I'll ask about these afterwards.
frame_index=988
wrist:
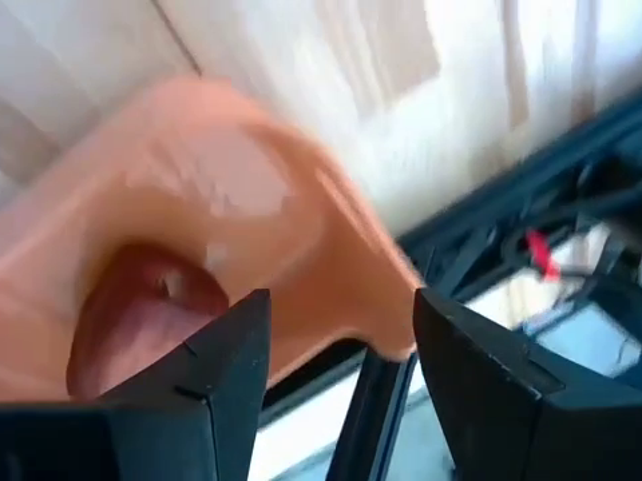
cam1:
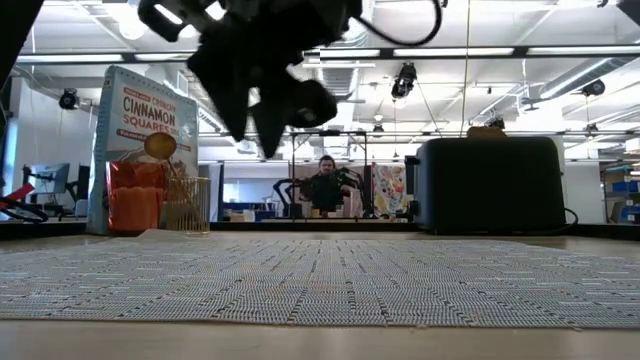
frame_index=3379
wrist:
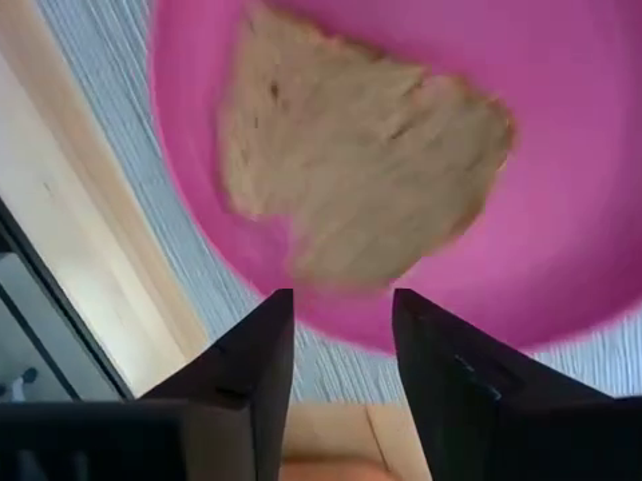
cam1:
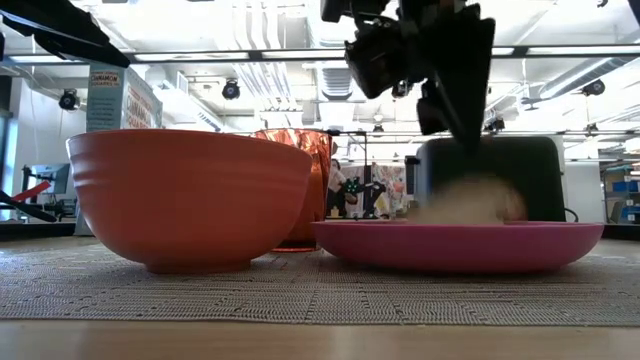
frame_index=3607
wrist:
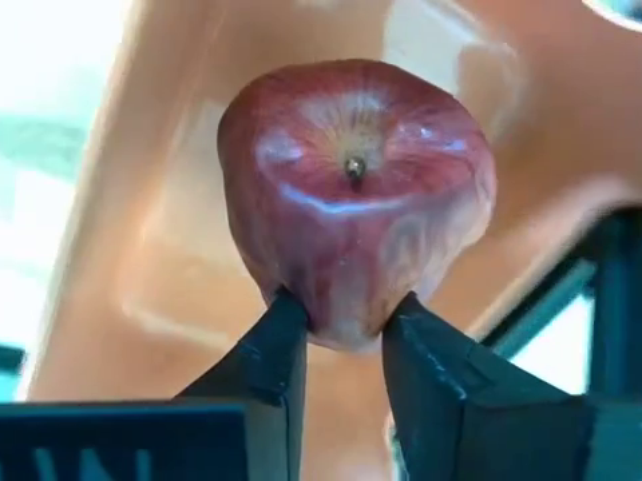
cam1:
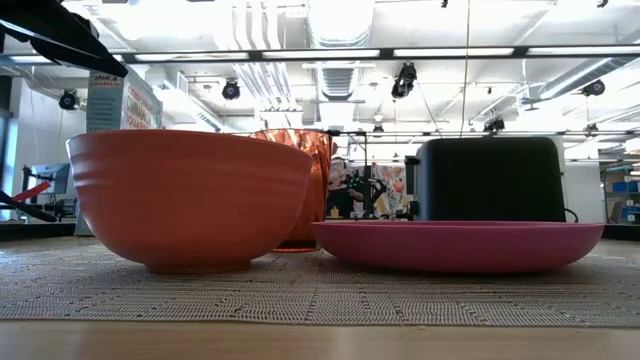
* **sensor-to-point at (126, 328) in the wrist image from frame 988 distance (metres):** 0.185
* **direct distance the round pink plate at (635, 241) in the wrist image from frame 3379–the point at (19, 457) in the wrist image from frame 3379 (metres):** 0.181
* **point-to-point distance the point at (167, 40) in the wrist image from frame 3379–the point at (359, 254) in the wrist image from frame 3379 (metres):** 0.116
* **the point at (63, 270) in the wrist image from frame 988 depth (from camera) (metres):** 0.201
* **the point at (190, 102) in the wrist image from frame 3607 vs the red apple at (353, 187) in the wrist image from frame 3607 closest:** red apple at (353, 187) in the wrist image from frame 3607
